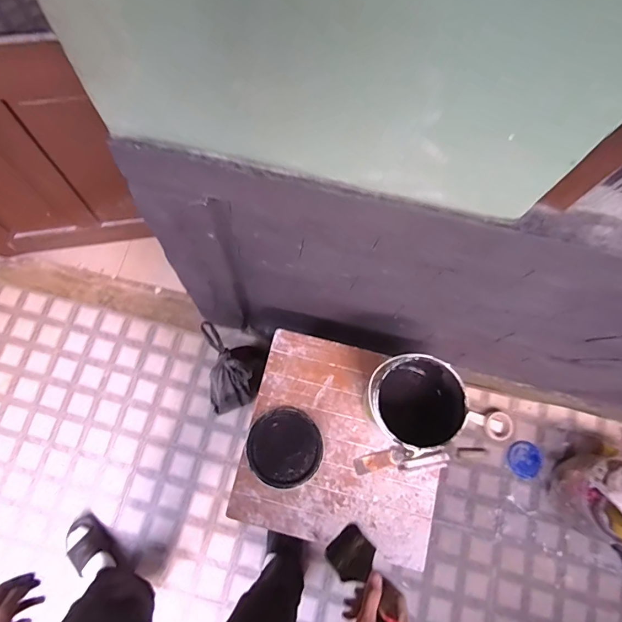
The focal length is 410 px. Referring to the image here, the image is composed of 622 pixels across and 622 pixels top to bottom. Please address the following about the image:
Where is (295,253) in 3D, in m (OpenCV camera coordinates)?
(-0.035, -0.118, 0.856)

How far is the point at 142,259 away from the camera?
63.83 inches

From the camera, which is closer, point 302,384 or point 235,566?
point 302,384

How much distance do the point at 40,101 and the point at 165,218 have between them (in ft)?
1.994

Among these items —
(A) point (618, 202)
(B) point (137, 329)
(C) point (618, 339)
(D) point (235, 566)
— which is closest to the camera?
(A) point (618, 202)

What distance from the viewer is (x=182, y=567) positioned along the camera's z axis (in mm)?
1262

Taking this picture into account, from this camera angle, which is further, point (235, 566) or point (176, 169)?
point (235, 566)

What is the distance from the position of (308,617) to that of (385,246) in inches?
47.16

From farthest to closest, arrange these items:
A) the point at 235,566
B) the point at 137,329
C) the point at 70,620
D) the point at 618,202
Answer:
the point at 137,329, the point at 235,566, the point at 70,620, the point at 618,202

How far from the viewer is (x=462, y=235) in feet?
2.101

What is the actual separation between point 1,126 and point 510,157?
4.141ft

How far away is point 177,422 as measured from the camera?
1384mm

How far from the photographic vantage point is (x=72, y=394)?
4.520ft

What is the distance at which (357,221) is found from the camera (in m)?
0.687

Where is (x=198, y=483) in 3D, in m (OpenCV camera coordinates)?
(-0.378, 0.577, 1.329)

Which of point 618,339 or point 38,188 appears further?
point 38,188

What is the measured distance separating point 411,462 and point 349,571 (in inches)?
15.52

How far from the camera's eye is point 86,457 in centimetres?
132.7

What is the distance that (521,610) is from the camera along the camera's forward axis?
1306mm

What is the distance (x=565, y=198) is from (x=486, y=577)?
1.270m

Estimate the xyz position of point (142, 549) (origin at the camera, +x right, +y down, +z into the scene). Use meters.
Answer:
(-0.543, 0.768, 1.265)

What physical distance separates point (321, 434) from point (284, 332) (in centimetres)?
26.4

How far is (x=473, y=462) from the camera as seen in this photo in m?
1.414
